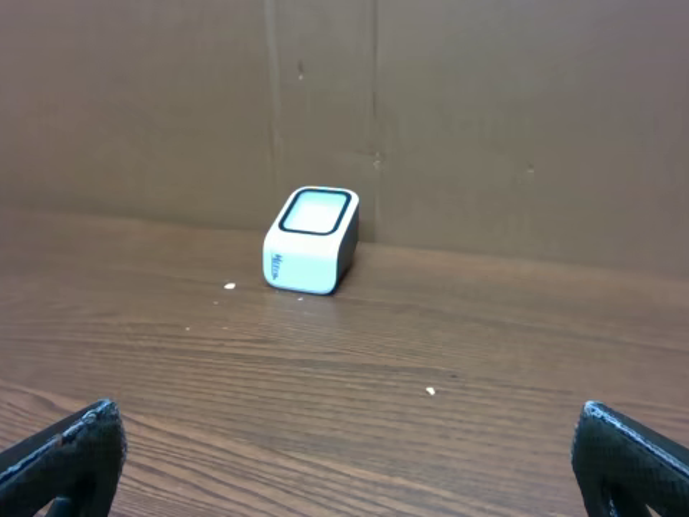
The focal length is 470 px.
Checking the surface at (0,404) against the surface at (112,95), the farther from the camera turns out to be the surface at (112,95).
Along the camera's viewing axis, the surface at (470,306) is 50.0 cm out.
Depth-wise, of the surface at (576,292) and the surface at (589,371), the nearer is the surface at (589,371).
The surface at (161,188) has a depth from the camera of 75.2 cm.
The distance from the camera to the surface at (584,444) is 9.1 cm.
